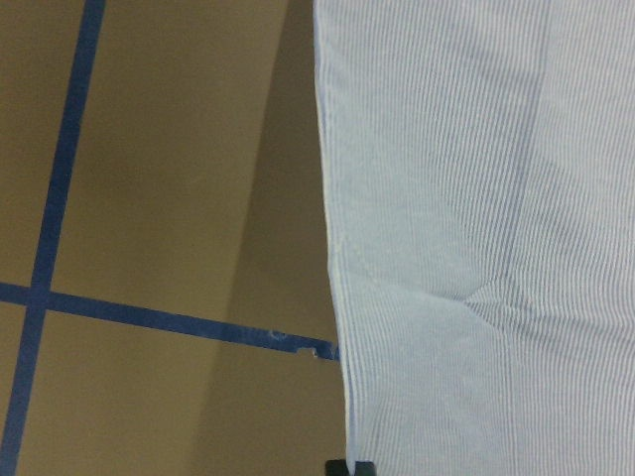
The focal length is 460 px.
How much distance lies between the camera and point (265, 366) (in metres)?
0.248

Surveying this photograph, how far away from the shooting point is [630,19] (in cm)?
24.6

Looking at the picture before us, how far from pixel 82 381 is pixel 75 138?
0.126 metres

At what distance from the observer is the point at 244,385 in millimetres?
248

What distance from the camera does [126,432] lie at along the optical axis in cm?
24.5

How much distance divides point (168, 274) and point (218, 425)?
86mm

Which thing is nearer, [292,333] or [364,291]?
[364,291]

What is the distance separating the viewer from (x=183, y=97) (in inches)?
9.32

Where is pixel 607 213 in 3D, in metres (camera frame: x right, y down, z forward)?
(0.151, -0.014, 0.241)

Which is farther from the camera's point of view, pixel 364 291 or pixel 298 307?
pixel 298 307

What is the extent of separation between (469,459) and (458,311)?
7.1 cm

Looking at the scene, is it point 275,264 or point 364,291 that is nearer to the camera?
point 364,291

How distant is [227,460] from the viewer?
0.250 meters

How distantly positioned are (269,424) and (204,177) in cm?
13.8

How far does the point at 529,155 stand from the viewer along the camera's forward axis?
23.7 cm

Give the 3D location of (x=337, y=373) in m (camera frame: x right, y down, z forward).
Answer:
(0.011, 0.072, 0.251)

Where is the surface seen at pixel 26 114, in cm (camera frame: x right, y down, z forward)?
(-14.7, -6.4, 23.2)

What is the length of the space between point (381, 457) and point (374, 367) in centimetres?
3.9

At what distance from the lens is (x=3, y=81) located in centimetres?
23.0

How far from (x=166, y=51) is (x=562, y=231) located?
0.223 metres

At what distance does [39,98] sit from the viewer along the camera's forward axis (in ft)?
0.760
